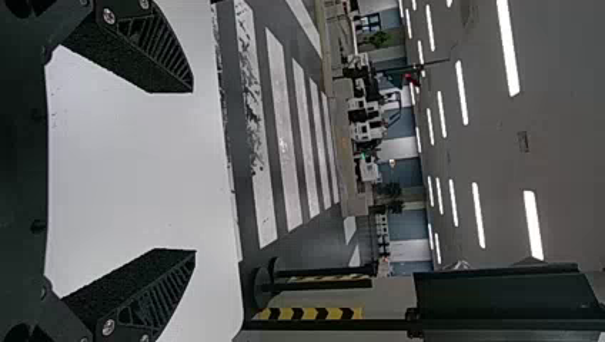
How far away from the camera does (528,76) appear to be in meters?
3.38

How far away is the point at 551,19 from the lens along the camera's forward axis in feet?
9.28

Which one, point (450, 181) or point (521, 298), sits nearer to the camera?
point (521, 298)

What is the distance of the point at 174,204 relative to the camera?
0.54m

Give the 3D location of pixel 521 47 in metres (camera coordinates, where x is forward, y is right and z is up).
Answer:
(3.451, 2.406, 1.374)

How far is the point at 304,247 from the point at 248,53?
7.544 feet

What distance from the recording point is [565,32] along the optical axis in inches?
103.94

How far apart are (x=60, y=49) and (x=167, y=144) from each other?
201mm

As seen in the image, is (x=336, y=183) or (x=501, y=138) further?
(x=336, y=183)

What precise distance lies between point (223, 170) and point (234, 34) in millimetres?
2262

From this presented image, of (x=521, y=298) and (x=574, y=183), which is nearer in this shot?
(x=521, y=298)

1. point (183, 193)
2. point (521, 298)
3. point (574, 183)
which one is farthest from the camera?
point (574, 183)

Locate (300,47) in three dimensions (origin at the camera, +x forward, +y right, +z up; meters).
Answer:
(4.841, -0.110, 1.913)

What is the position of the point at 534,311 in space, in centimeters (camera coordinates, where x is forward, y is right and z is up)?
(135.7, 100.3, -62.8)

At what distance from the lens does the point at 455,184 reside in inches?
306.30

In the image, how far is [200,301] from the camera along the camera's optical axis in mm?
573

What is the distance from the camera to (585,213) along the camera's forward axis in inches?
104.91

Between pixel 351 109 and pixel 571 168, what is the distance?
686.2 cm

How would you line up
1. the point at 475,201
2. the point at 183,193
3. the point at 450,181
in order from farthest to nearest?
the point at 450,181 > the point at 475,201 > the point at 183,193

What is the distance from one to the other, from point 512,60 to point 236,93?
10.877 ft

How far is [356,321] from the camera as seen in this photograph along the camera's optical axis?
58.92 inches

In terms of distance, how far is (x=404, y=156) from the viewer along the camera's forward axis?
1232.0 cm

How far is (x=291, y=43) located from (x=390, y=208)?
9.68m
